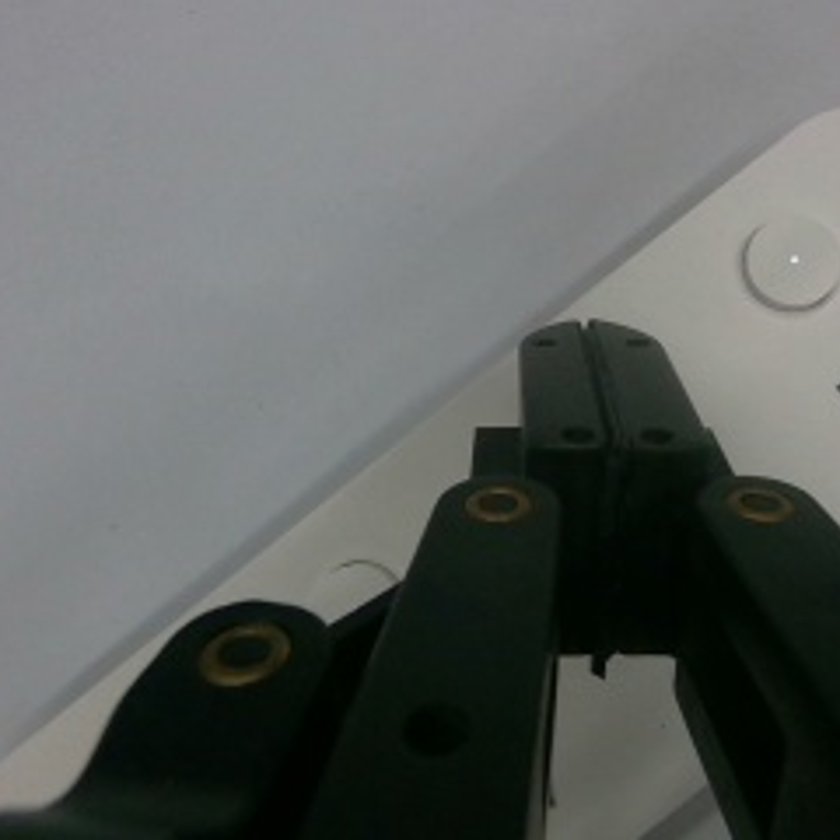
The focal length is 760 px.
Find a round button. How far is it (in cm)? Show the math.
Position in the image: (792, 264)
Edge pixels: (792, 215), (792, 309)
Size in pixels = 309 − 215 = 94 px
Real size ≈ 1.5 cm
Depth = focal length × real size ÷ size in pixels = 760 × 1.5 ÷ 94 = 12.1 cm
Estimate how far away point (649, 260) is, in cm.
12.0
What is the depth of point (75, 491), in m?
0.16
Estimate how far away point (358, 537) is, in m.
0.12
